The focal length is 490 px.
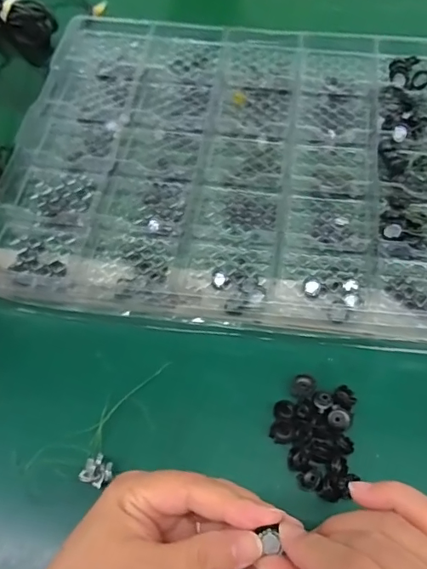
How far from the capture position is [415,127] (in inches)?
16.93

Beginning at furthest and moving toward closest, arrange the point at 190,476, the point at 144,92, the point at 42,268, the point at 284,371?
the point at 144,92
the point at 42,268
the point at 284,371
the point at 190,476

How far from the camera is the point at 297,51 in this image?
1.622ft

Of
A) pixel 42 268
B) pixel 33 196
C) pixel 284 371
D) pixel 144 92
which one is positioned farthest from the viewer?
pixel 144 92

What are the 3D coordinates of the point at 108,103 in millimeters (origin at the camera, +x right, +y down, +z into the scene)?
(-92, -160, 493)

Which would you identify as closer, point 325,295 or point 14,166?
point 325,295

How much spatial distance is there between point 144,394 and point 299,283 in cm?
13.7

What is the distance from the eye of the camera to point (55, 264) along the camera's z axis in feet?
1.26

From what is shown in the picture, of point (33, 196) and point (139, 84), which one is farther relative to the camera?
point (139, 84)

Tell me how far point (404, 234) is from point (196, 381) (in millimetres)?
191

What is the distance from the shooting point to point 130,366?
34.6 centimetres

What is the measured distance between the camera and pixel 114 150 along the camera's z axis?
45.0 cm

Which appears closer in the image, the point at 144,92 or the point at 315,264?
the point at 315,264

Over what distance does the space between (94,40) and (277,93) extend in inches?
7.59

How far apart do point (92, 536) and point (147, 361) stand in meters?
0.15

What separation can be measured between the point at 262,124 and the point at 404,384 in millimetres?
269

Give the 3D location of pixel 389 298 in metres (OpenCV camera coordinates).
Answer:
(0.127, 0.011, 0.343)

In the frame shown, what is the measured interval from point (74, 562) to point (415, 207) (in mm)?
345

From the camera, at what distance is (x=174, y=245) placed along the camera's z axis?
38.7cm

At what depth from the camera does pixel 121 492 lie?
0.722ft

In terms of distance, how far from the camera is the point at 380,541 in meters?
0.17

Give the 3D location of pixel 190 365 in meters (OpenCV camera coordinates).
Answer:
(-0.016, 0.059, 0.345)

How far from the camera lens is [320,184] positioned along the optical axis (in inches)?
16.21
